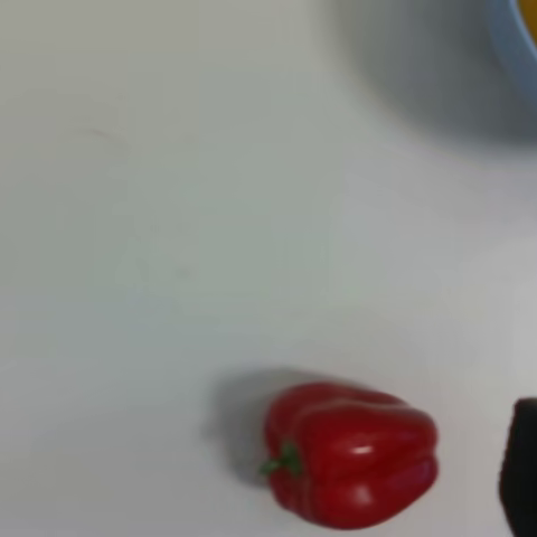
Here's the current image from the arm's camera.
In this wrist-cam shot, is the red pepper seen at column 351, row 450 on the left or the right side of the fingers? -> right
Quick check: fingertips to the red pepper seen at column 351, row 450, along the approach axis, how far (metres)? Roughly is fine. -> 0.16
